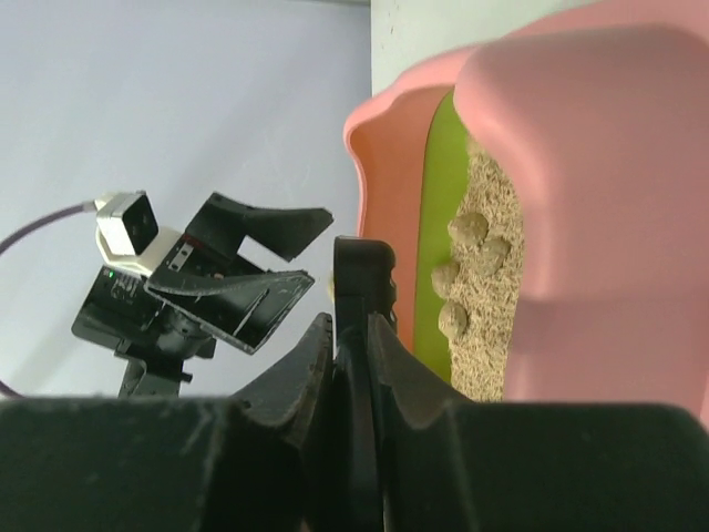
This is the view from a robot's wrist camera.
What depth does the camera see the scoop handle located at (362,367) at? Answer in a sentence. Looking through the camera, the scoop handle located at (362,367) is about 11.8 centimeters away.
Depth estimate for the spot at (620,252), please. Answer in a sentence. Seen from the camera, the spot at (620,252) lies at a depth of 13.7 centimeters.
Which of the spot at (92,331) and the spot at (257,405) is the camera farther from? Answer in a sentence. Comparing the spot at (257,405) and the spot at (92,331), the more distant object is the spot at (92,331).
is the spot at (520,87) nearer to camera compared to the spot at (458,298)
Return a boolean. true
How far is the spot at (571,227) located from the scoop handle located at (362,367)? Answer in a sentence. In the real scene, the spot at (571,227) and the scoop handle located at (362,367) are separated by 7.9 centimeters, point to point.
Which one is more in the foreground, the spot at (571,227) or the spot at (38,80)? Answer in a sentence. Checking the spot at (571,227) against the spot at (38,80), the one with less depth is the spot at (571,227).
